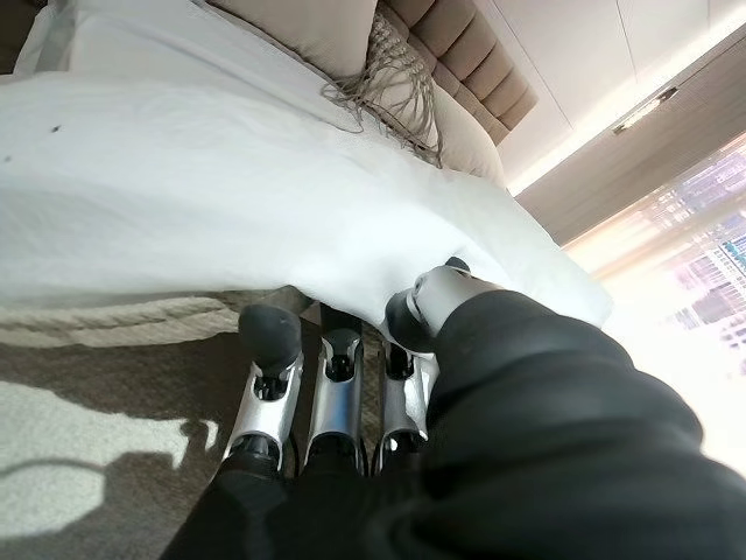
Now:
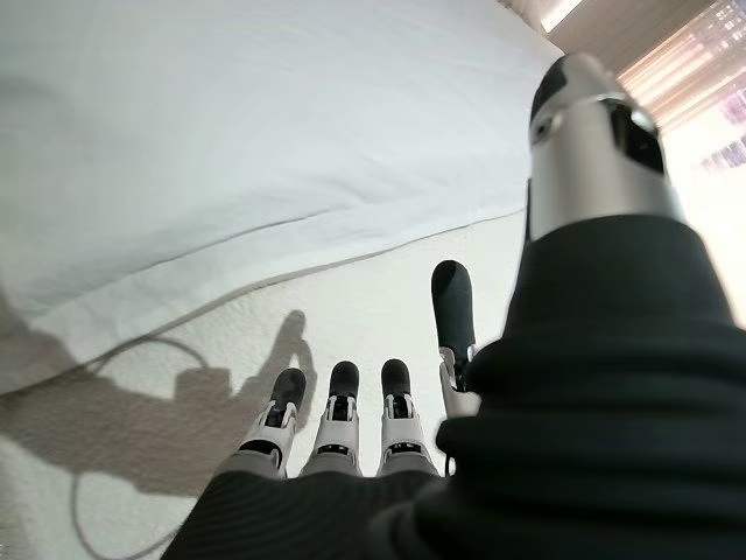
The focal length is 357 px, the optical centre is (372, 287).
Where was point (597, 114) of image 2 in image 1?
moved
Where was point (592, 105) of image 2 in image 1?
moved
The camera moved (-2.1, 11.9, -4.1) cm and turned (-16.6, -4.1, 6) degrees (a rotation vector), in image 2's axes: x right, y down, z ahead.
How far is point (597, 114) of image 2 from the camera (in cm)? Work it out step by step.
Match in image 1: it moved, so can't triangulate
Estimated depth ≈ 7.4 cm
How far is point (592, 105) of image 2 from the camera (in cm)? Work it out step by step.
Match in image 1: it moved, so can't triangulate
Estimated depth ≈ 7.6 cm
